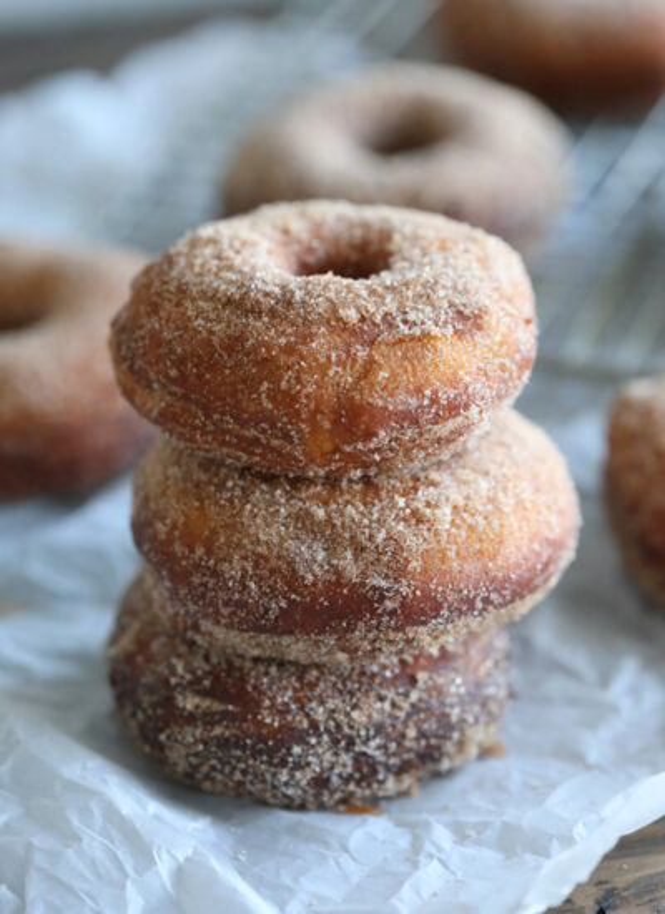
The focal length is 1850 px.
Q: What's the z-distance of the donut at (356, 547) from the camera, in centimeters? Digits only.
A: 36.5
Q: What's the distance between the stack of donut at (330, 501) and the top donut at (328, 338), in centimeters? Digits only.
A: 3.4
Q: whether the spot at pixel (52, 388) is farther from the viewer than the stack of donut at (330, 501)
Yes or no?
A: Yes
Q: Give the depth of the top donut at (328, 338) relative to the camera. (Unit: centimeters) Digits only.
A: 35.6
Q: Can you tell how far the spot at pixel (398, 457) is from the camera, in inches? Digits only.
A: 14.2
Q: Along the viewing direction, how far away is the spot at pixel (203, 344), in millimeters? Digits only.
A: 362
